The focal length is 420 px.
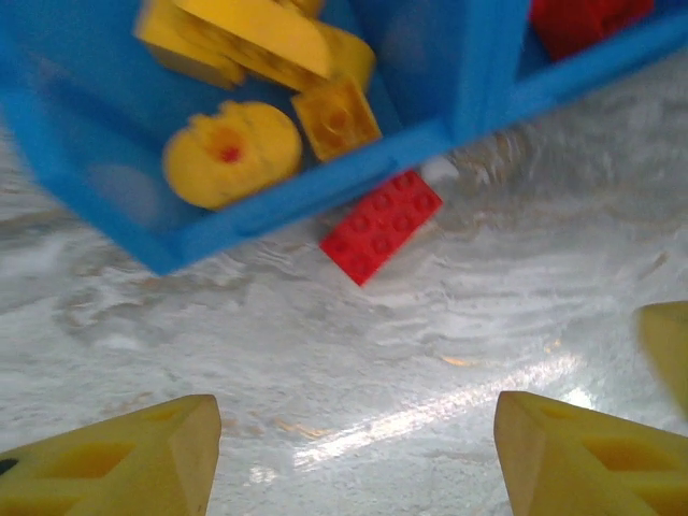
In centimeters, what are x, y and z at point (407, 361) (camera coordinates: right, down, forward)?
(3.4, 6.0, 24.6)

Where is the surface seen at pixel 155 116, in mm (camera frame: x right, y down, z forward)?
(-104, -76, 224)

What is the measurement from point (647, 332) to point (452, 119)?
10.9 cm

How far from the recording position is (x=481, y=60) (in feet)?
0.497

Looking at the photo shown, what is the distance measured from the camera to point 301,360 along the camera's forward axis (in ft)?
0.786

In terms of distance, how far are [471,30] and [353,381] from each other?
184 mm

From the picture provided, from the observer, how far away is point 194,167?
0.641 ft

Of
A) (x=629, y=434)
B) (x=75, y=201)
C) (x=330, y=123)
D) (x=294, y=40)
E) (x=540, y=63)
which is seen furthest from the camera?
(x=540, y=63)

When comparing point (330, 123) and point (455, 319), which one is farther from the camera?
point (455, 319)

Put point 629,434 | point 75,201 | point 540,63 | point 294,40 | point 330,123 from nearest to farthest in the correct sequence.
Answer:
point 629,434 < point 75,201 < point 294,40 < point 330,123 < point 540,63

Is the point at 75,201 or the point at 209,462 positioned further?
the point at 75,201

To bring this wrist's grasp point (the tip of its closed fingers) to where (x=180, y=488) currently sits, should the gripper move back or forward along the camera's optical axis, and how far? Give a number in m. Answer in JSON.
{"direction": "back", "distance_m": 0.018}

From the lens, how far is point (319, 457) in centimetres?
24.3

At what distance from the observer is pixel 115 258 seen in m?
0.228

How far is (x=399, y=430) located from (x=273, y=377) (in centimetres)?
8.0

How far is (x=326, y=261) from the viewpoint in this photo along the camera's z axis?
23.9cm

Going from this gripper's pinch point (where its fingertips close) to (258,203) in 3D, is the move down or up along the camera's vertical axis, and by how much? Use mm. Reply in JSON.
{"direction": "up", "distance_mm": 58}

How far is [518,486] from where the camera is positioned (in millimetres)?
82

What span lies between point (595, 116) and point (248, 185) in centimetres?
20.7

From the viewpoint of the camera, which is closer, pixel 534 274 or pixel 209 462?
pixel 209 462

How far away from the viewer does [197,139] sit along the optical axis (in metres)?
0.195

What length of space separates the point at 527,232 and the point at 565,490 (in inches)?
8.08

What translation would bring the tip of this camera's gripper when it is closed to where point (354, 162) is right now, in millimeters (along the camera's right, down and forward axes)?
(1, -76, 89)

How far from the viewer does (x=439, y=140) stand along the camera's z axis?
18.6 centimetres

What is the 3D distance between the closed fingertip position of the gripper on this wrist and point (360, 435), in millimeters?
167

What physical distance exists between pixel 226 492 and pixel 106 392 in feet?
0.287

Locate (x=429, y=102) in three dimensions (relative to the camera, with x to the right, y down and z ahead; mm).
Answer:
(36, -70, 189)
